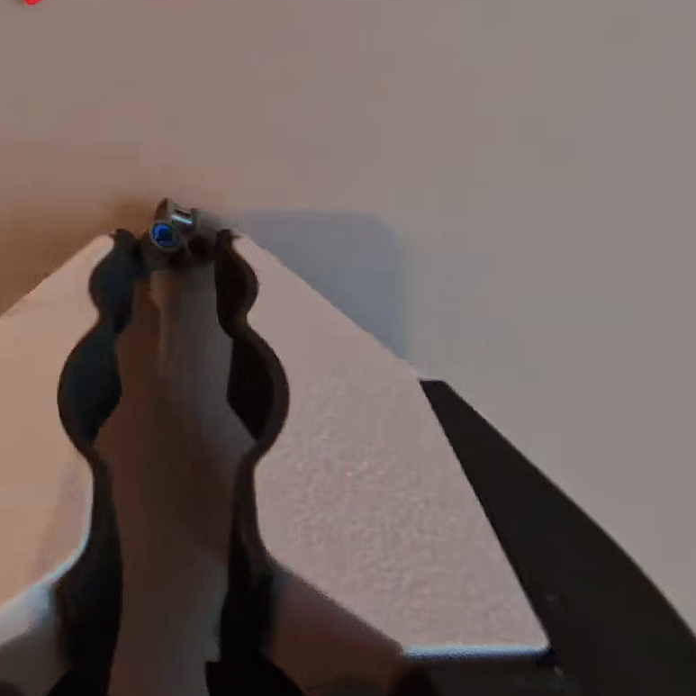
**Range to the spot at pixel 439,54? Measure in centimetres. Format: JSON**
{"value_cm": 16}

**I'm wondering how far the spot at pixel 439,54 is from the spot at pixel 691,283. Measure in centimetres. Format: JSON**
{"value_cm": 7}

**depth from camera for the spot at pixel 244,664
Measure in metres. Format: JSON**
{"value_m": 0.14}

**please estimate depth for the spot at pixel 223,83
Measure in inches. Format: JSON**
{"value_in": 6}

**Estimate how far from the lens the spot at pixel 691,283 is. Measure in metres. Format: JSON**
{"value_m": 0.16}

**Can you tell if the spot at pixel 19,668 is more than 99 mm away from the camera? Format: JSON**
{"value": false}

